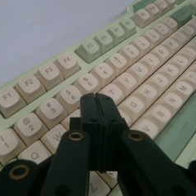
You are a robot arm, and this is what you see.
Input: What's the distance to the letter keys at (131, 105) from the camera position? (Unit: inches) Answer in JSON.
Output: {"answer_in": 5.7}
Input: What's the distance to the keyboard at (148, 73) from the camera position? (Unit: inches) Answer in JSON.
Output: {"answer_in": 6.6}
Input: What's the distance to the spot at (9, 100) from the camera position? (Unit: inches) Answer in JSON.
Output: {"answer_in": 4.7}
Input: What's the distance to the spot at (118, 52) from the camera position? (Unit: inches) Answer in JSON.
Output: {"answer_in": 6.8}
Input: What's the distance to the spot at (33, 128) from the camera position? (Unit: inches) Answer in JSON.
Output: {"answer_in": 4.5}
